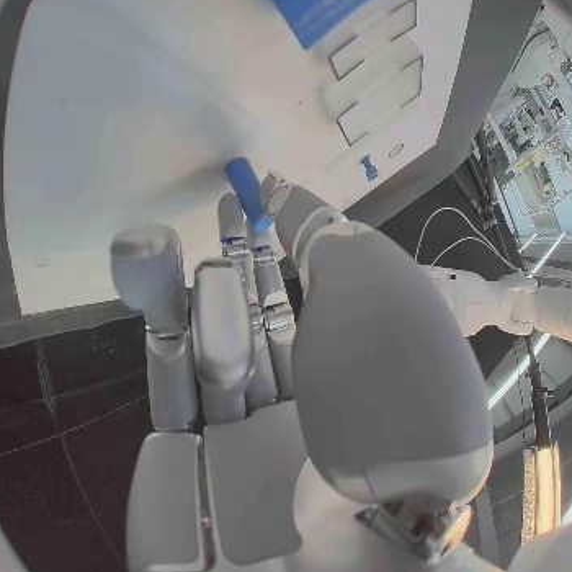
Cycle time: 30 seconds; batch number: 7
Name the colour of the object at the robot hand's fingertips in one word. Blue
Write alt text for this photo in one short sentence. A grey robotic hand reaches over a white work surface with several objects on it.
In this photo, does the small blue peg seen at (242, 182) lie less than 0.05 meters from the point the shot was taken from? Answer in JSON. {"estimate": false}
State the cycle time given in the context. 30 seconds
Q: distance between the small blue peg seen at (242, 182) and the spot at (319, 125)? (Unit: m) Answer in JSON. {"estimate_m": 0.072}
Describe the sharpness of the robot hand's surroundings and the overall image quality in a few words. Slightly soft, with wide-angle distortion
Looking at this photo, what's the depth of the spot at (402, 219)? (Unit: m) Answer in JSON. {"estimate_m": 0.685}
